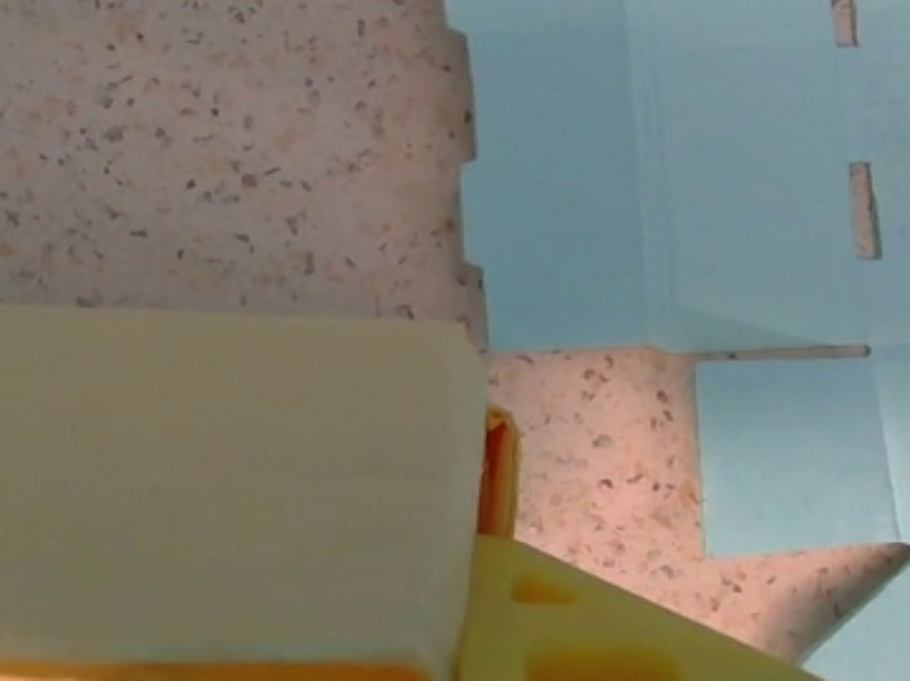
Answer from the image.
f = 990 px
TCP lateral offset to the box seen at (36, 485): Left 3 cm.
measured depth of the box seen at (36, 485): 8 cm.
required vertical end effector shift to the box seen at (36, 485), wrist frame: Up 2 cm.
